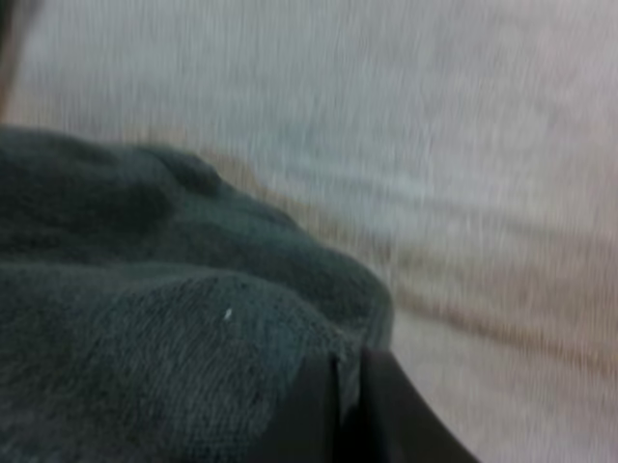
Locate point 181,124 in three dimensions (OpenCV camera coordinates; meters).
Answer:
(-0.104, -0.089, 0.453)

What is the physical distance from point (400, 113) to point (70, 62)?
0.272 m

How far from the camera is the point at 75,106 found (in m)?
0.476

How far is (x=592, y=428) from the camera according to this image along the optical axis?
1.223ft

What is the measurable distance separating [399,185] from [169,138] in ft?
0.595

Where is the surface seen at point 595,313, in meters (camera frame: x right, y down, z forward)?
(0.177, 0.047, 0.376)

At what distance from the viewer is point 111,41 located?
0.472m

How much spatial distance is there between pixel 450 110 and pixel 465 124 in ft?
0.048

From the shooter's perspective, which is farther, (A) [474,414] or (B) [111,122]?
(B) [111,122]

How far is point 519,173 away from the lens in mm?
392

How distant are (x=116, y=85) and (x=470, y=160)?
11.02 inches

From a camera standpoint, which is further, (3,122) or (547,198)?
(3,122)

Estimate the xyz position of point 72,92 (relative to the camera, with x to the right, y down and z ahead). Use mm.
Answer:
(-195, -120, 477)

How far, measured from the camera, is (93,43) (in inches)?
18.72

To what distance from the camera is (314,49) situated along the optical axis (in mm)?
431

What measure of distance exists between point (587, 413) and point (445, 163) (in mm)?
184

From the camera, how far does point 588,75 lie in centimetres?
38.5

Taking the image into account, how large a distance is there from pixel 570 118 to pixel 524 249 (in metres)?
0.090

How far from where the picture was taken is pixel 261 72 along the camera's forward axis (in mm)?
440

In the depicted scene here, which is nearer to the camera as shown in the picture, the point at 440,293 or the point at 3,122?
the point at 440,293

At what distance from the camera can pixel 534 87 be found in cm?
39.3
